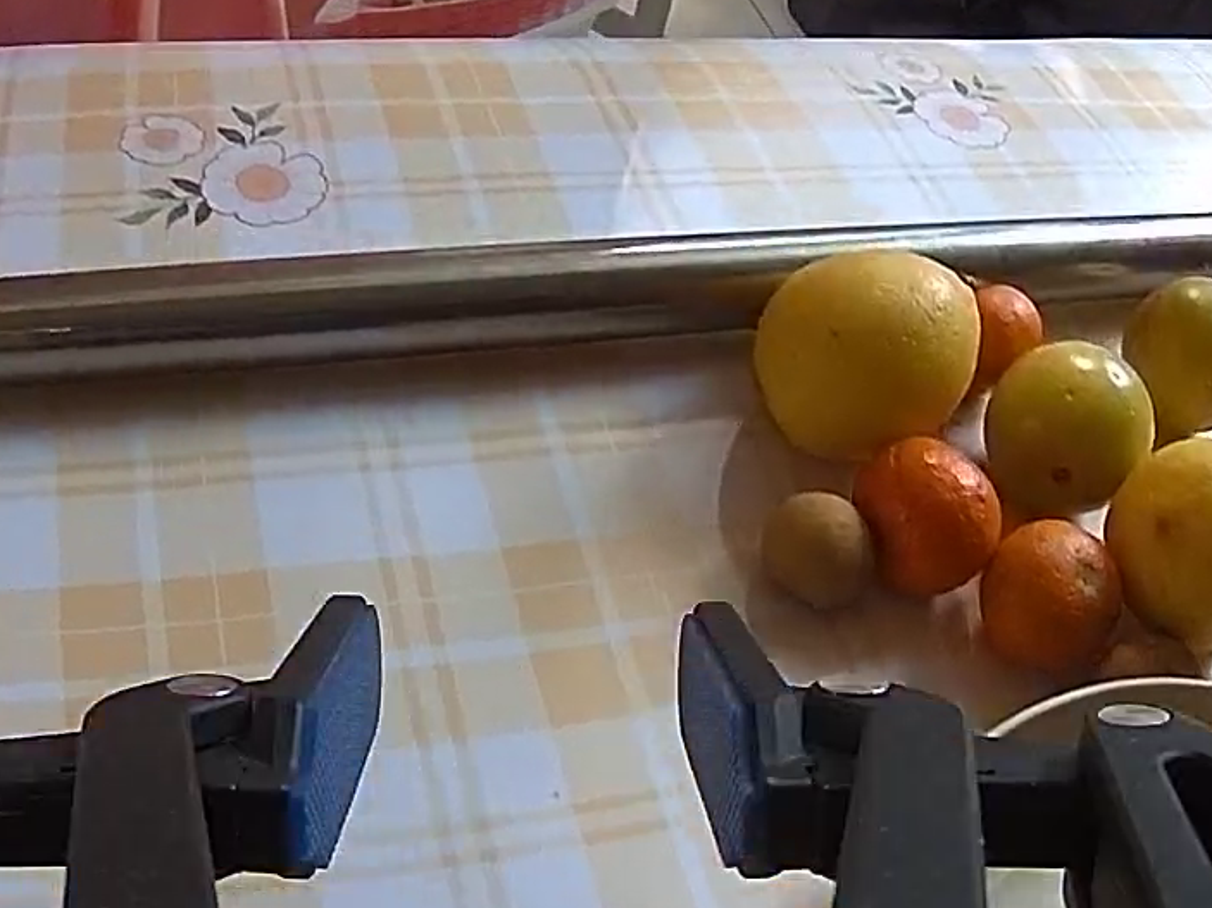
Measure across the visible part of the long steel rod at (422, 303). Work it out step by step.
Real span ~ 2.7 cm
Opposite edges: (418, 248), (426, 353)
Span in the image = sqrt((426 - 418)**2 + (353 - 248)**2) = 105 px
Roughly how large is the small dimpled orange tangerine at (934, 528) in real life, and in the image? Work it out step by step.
Real span ~ 3.9 cm
Opposite edges: (906, 437), (953, 589)
Span in the image = sqrt((953 - 906)**2 + (589 - 437)**2) = 159 px
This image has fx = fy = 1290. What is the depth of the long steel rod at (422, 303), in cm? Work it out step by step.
Depth = focal length * real span / span in the image = 1290 * 2.7 / 105 = 33.2 cm
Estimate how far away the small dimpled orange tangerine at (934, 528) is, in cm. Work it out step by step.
Depth = focal length * real span / span in the image = 1290 * 3.9 / 159 = 31.6 cm
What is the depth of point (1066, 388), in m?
0.32
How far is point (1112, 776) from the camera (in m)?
0.08
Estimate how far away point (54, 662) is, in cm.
26.5
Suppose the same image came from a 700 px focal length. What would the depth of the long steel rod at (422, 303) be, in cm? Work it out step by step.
Depth = focal length * real span / span in the image = 700 * 2.7 / 105 = 18.0 cm
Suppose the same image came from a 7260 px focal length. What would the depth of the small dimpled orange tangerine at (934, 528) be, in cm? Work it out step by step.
Depth = focal length * real span / span in the image = 7260 * 3.9 / 159 = 178.1 cm
